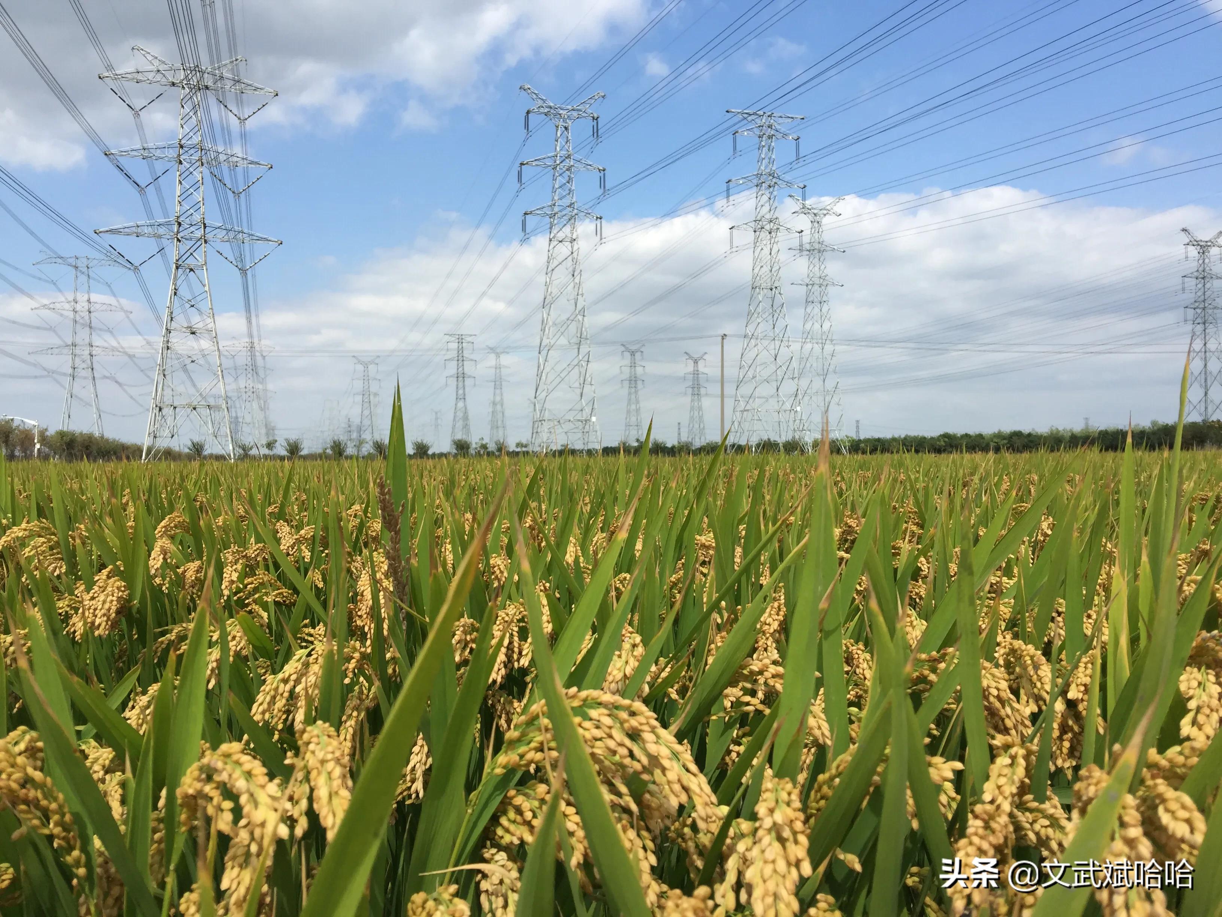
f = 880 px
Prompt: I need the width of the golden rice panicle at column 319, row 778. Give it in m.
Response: 0.046

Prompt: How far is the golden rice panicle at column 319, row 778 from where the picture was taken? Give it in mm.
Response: 650

